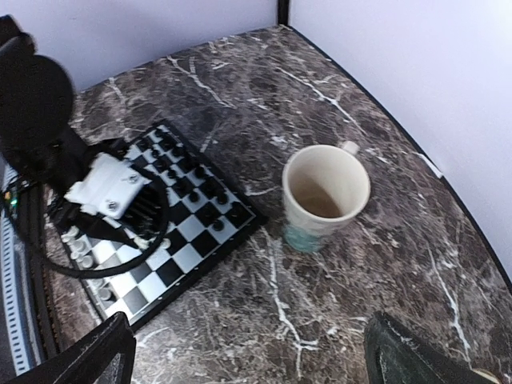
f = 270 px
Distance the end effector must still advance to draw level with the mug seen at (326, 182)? 242 millimetres
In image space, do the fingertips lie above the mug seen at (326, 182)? no
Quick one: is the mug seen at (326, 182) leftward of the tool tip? no
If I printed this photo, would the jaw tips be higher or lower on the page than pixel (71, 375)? higher
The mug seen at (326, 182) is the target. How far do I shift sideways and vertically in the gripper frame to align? right 94 millimetres, then down 43 millimetres
